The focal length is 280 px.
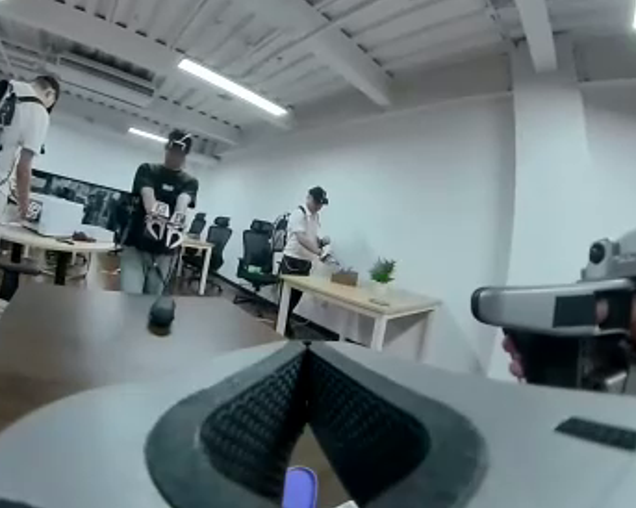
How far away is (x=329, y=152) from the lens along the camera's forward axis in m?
3.283

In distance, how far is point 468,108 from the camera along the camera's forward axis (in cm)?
216.2

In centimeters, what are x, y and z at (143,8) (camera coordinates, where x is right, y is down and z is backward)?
(-168.2, -229.4, -174.2)

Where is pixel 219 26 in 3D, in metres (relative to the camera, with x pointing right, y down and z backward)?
(-0.948, -2.171, -2.050)

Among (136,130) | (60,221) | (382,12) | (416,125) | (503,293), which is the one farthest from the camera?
(136,130)

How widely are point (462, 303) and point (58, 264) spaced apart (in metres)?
3.034

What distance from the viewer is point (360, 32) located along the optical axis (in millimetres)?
1982

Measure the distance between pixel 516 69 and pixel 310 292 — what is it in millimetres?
2418

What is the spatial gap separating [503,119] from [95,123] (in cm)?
615.4

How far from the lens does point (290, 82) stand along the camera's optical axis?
2991 mm

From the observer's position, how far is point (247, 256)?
3577 mm

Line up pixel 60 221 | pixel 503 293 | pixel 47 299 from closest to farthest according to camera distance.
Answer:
pixel 503 293, pixel 47 299, pixel 60 221

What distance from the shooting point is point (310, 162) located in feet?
11.454

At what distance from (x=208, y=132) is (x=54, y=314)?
464.7 cm

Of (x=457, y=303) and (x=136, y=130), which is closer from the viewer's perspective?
(x=457, y=303)

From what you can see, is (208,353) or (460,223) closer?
(208,353)

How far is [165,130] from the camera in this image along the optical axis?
4.584 m

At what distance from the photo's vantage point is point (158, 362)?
56.8cm

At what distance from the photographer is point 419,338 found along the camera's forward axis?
2.442 m

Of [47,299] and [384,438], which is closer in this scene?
[384,438]

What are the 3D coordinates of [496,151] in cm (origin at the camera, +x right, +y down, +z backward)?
(150.6, -80.5, -202.7)

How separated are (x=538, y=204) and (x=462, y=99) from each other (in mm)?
1201

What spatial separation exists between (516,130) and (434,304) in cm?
149.5
